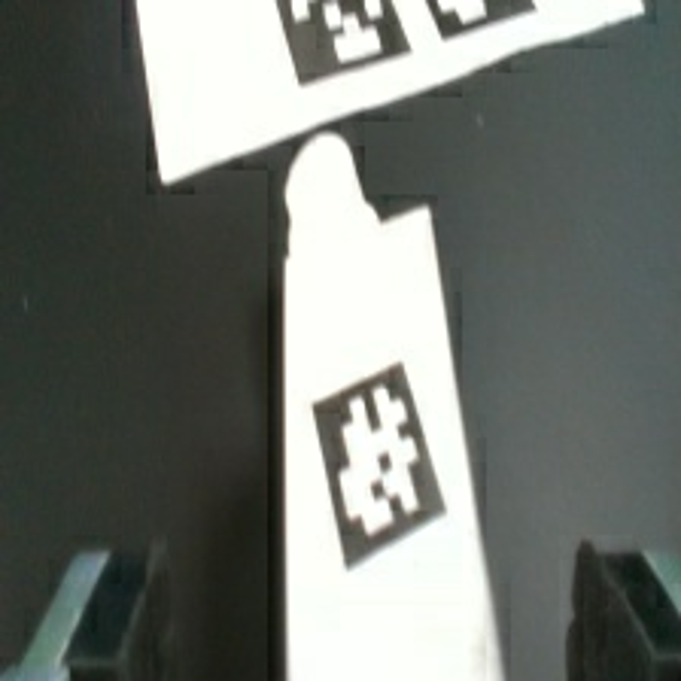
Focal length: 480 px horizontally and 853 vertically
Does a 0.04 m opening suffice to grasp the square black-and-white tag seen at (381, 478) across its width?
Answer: Yes
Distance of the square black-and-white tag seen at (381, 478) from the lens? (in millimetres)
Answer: 87 mm
